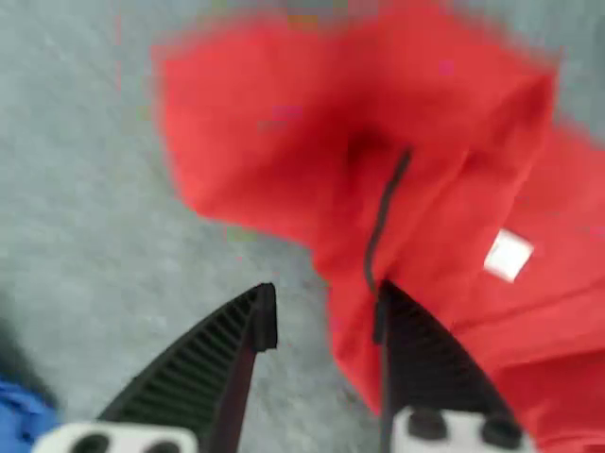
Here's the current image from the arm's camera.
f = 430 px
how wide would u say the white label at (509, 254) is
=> 16 mm
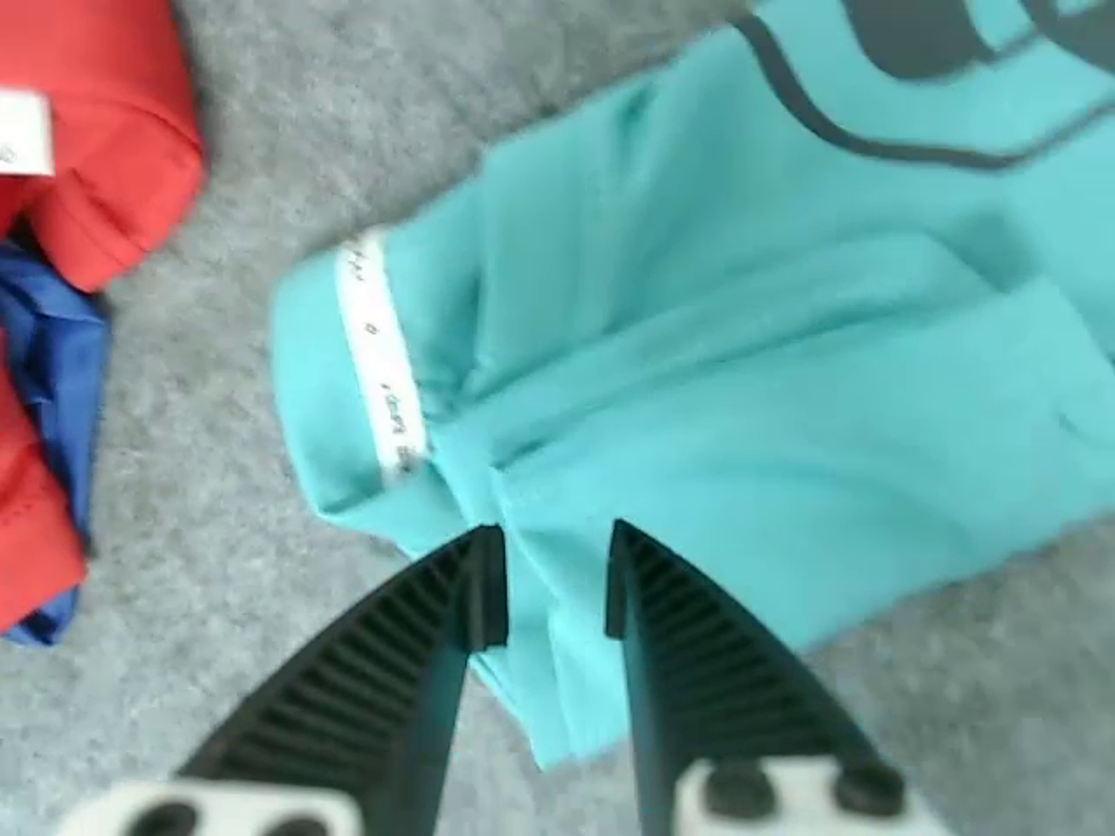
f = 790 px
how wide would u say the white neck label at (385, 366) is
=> 12 mm
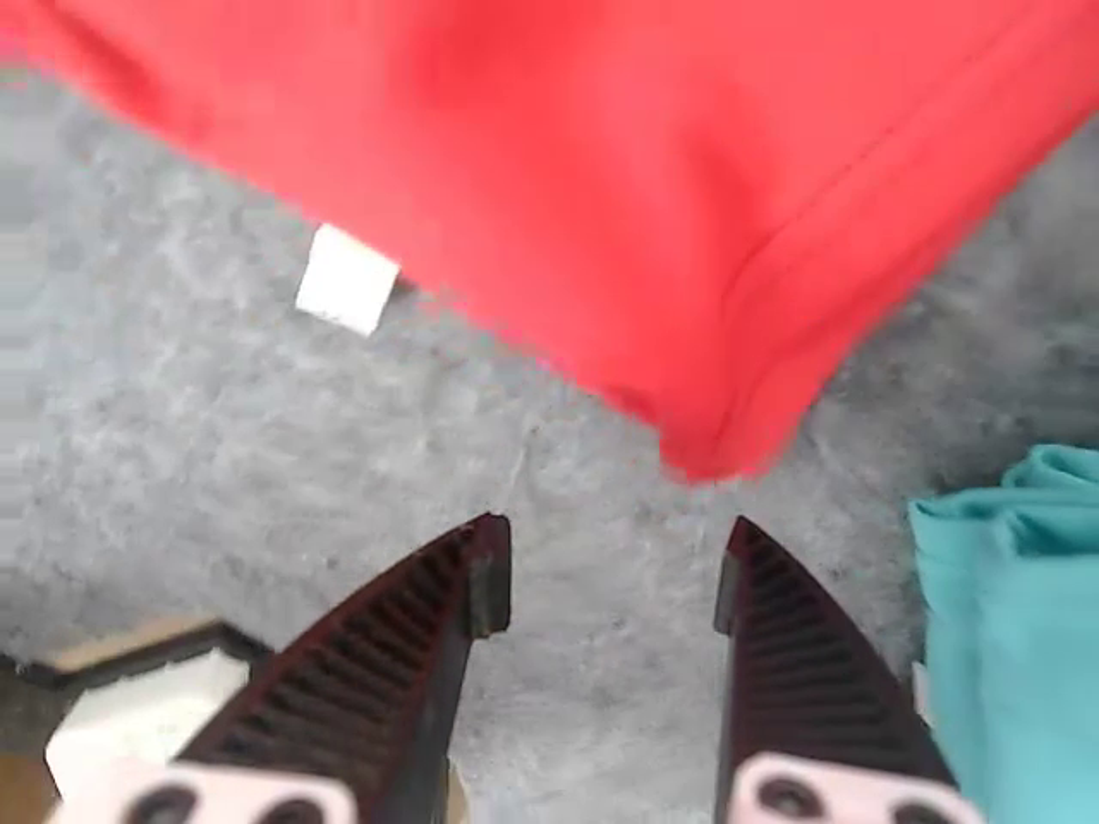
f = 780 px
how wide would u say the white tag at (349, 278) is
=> 16 mm
